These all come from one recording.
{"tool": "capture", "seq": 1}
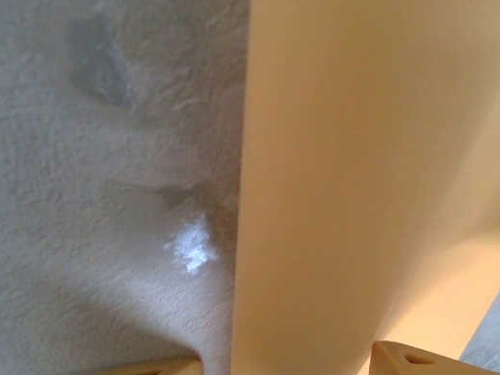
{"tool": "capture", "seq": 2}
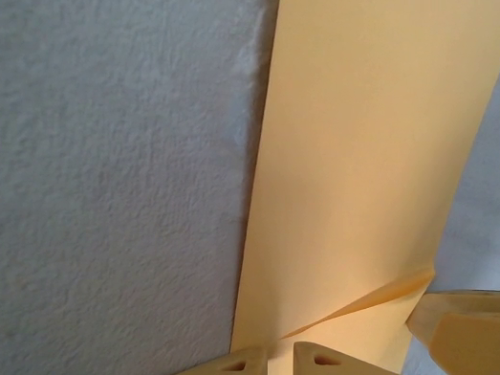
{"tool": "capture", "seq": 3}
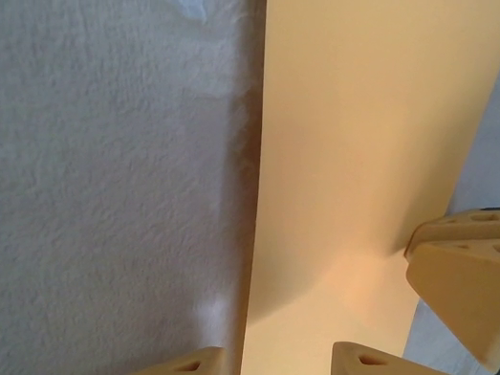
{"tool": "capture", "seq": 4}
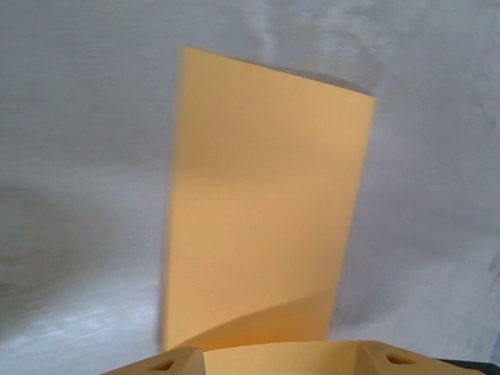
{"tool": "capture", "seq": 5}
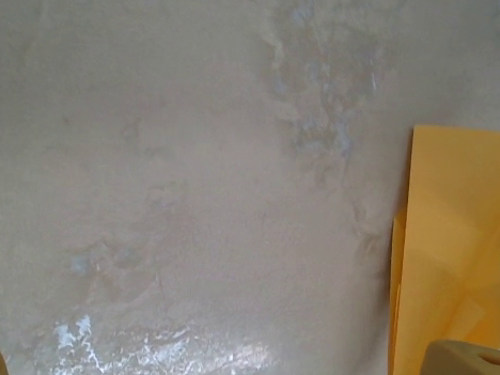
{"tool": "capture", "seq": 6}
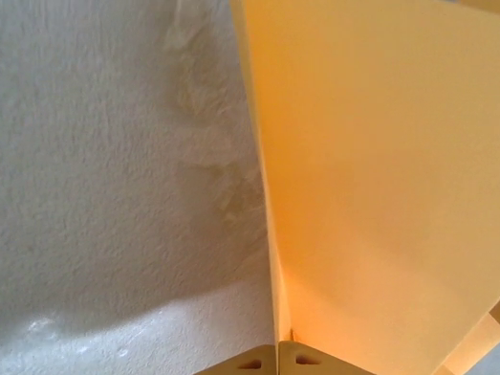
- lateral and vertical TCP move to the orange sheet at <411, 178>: right: 3 cm / up: 4 cm
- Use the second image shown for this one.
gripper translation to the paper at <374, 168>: right: 3 cm / up: 4 cm / forward: 2 cm
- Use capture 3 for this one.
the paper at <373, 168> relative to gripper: right: 3 cm / up: 4 cm / forward: 4 cm
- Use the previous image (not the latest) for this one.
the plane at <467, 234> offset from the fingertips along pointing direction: 15 cm
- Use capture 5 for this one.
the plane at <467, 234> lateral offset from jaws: right: 16 cm
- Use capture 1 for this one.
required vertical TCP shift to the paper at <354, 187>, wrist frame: up: 5 cm
